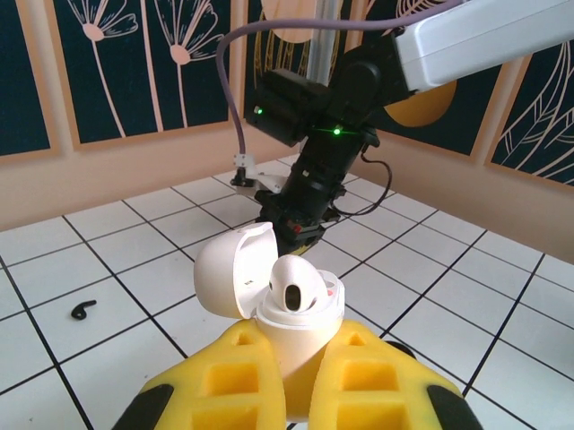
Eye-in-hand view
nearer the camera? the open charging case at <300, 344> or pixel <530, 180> The open charging case at <300, 344>
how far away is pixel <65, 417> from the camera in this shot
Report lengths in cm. Approximately 30.6 centimeters
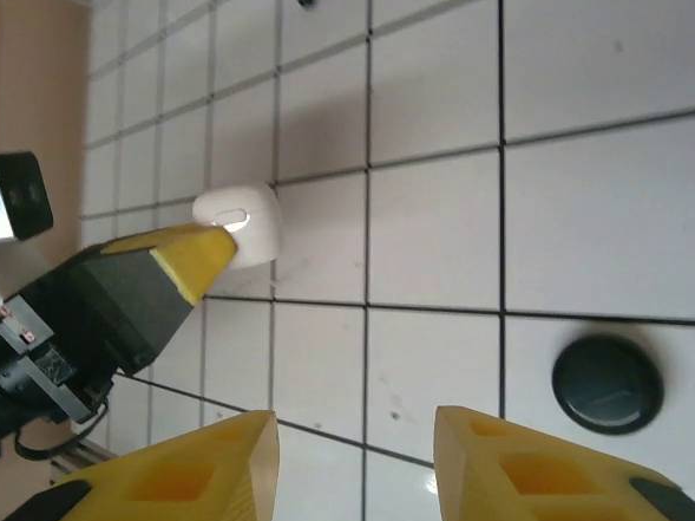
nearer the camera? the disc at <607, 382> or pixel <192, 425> The disc at <607, 382>
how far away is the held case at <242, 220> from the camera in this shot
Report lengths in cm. Approximately 23.3 centimeters
